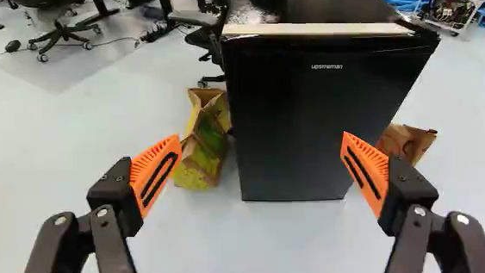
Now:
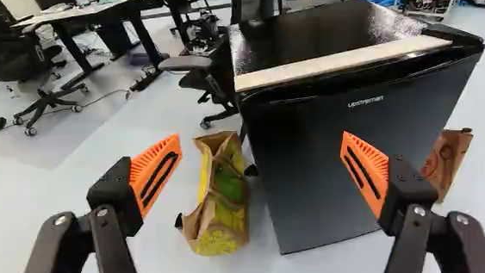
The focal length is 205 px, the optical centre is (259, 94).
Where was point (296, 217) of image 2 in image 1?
[259, 166]
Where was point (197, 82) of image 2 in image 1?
[202, 41]
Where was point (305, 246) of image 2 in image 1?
[264, 198]
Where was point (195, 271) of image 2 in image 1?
[167, 198]
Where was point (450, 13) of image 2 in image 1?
[466, 30]
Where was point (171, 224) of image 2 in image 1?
hidden
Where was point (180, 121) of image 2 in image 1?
[180, 77]
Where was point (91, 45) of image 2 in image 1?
out of view
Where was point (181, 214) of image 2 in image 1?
hidden
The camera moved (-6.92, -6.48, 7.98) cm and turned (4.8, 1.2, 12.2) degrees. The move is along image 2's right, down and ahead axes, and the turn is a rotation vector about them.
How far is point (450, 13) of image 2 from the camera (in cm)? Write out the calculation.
Match in image 1: (466, 30)
Lens distortion: too large to triangulate
Depth: about 228.9 cm
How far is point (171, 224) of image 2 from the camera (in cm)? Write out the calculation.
Match in image 1: hidden, so can't triangulate
Depth: about 94.7 cm
